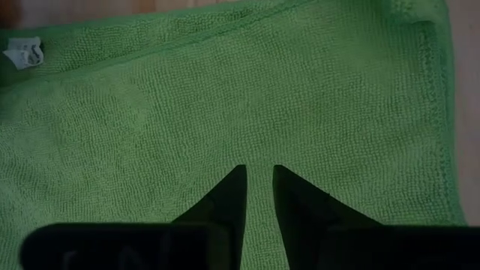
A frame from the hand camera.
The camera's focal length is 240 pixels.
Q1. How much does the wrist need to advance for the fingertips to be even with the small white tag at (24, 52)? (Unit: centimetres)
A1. Estimated 7.6 centimetres.

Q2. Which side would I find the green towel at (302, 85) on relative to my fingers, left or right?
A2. Right, I think.

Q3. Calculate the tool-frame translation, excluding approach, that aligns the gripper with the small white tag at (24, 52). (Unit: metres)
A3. In the gripper's own frame, pointing the fingers straight at the small white tag at (24, 52) calls for a shift of 0.158 metres left and 0.053 metres up.

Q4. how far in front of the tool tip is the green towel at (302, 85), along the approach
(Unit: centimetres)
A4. Around 4.6 centimetres to go.

